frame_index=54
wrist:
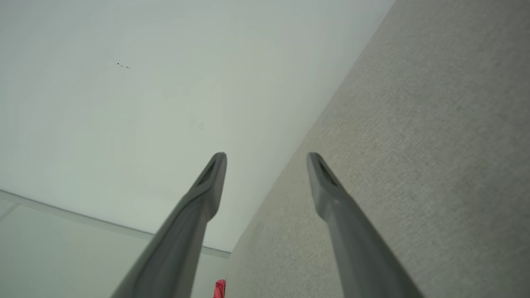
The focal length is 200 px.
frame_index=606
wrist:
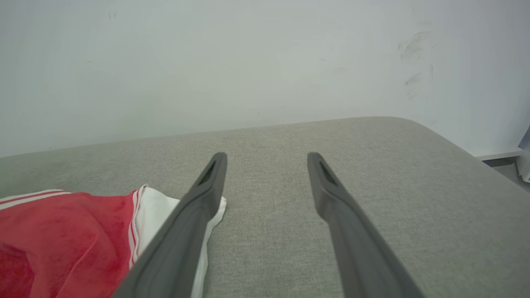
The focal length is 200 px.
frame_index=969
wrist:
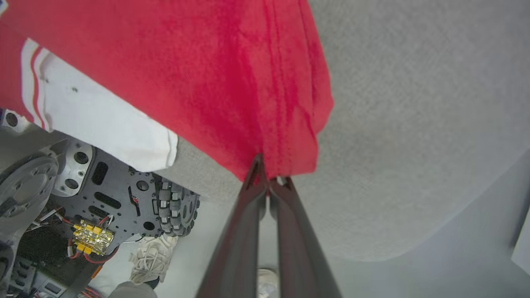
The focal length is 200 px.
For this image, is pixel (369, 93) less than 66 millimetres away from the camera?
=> Nope.
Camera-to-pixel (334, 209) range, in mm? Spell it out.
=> One hundred ninety-nine millimetres.
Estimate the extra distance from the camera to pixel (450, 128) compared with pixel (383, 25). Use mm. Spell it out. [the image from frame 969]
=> Thirty-eight millimetres.
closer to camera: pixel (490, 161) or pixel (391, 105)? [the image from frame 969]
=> Pixel (391, 105).
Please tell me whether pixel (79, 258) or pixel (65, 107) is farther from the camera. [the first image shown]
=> Pixel (79, 258).
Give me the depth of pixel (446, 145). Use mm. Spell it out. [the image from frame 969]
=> One hundred eighty-one millimetres.
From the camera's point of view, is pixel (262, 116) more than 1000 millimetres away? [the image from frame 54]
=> Nope.
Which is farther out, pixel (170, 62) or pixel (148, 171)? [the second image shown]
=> Pixel (170, 62).
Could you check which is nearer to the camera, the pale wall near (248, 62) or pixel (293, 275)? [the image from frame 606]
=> Pixel (293, 275).
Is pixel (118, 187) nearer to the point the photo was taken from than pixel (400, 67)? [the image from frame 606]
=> Yep.
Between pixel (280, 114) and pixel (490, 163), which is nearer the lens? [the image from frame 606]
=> Pixel (280, 114).
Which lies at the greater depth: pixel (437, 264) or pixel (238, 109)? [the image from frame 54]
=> Pixel (238, 109).
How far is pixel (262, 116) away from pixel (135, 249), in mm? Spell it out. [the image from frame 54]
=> Eight hundred forty-seven millimetres.
